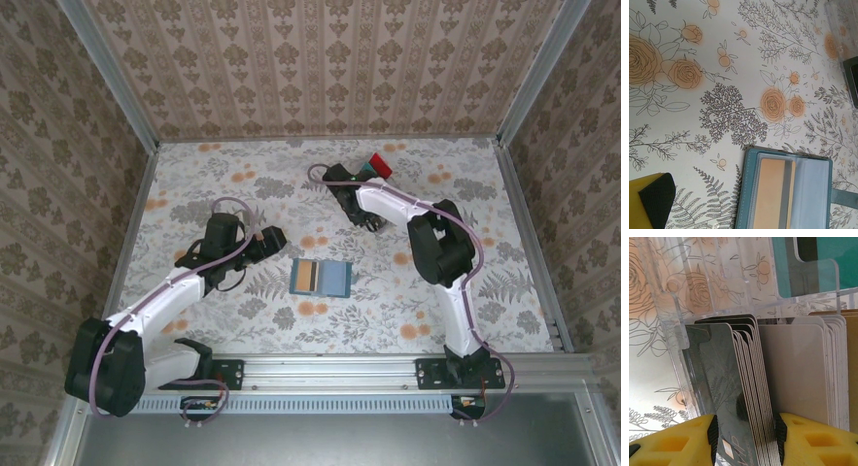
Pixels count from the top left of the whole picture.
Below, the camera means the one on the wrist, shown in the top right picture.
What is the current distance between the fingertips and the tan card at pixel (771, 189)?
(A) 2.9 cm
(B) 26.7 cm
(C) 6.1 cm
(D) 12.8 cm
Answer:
(D)
